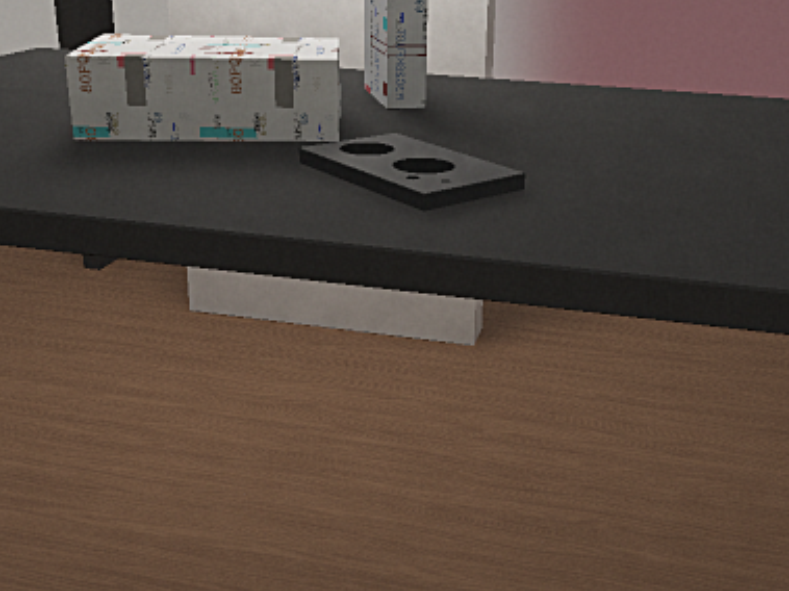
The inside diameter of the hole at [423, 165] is 5.2 centimetres.
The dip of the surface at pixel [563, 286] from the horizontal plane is 90°.
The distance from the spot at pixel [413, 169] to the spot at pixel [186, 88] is 23.6 centimetres.
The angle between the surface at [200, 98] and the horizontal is 90°.
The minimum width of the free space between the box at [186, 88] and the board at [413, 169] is 4.6 centimetres.
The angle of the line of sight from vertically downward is 68°.
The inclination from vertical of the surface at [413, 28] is 0°.
